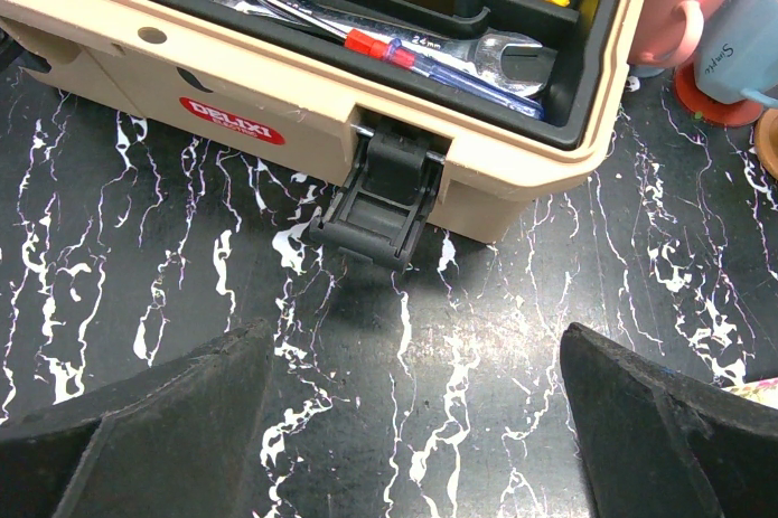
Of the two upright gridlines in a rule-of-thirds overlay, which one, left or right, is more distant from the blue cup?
left
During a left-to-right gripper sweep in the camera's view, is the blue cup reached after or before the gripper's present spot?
after
